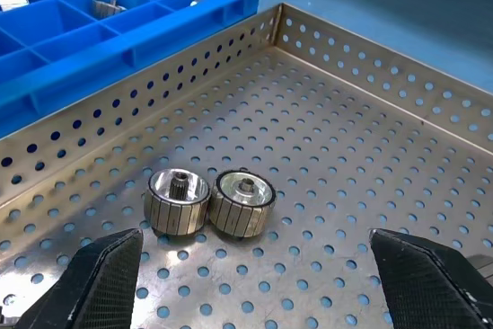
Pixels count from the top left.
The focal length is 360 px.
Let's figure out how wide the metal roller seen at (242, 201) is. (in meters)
0.033 m.
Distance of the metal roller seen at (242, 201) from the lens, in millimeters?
191 mm.
